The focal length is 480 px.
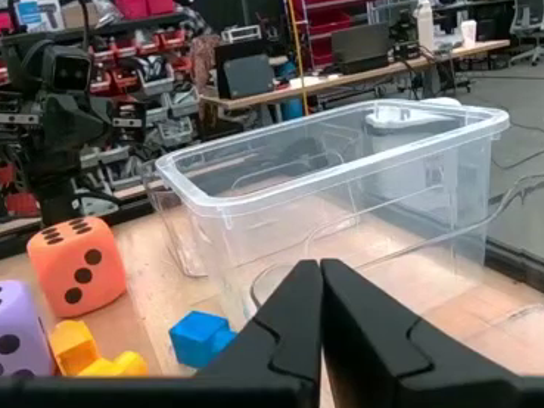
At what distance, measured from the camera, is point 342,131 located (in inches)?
19.83

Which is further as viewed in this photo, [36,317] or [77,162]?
[77,162]

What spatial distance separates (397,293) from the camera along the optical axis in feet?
1.253

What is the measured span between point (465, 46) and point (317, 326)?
310.9 centimetres

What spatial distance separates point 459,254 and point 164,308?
11.01 inches

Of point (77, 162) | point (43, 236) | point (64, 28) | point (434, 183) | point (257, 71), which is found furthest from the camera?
point (257, 71)

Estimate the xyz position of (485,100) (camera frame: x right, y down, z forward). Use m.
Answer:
(2.072, -1.002, 4.606)

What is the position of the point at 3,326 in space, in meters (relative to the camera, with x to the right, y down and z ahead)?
(-0.200, 0.091, 0.353)

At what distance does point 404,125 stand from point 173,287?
293mm

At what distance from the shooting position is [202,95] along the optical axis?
100.21 inches

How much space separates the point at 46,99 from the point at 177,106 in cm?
178.2

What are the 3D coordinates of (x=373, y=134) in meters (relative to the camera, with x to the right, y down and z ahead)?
(0.108, -0.074, 0.505)

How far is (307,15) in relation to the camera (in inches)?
183.18

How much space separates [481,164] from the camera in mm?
364

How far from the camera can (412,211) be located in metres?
0.351

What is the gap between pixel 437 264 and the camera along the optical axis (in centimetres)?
38.9

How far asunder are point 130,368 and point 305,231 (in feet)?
0.547

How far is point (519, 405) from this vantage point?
34 millimetres

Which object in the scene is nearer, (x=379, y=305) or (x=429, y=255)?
(x=379, y=305)

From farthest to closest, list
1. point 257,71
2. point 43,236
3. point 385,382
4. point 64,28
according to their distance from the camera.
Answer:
point 257,71 > point 64,28 > point 43,236 > point 385,382

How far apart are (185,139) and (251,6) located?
3086mm

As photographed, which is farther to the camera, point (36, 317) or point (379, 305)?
point (36, 317)

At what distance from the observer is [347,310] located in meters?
0.078
